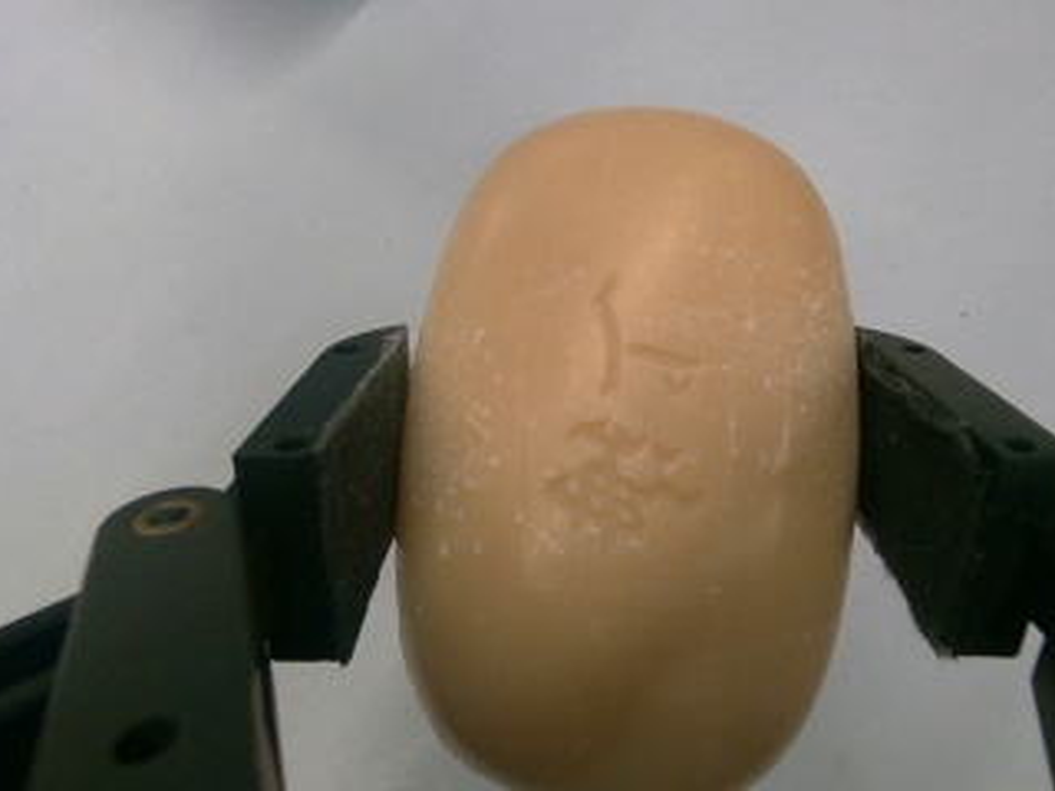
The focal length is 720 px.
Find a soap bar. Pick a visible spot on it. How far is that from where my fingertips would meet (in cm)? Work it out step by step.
Where the fingertips would meet: pixel (608, 364), depth ≈ 10.8 cm
Soap bar: pixel (631, 433), depth ≈ 8.0 cm
Ahead = object depth − fingertip depth = 8.0 − 10.8 = -2.8 cm
Right of the fingertips ≈ 0.1 cm
Down from the fingertips ≈ 0.9 cm
Total distance = √(ahead² + right² + down²) = √((-2.8)² + 0.1² + 0.9²) = 2.9 cm
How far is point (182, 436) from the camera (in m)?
0.176
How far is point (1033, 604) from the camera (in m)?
0.076
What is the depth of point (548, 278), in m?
0.088
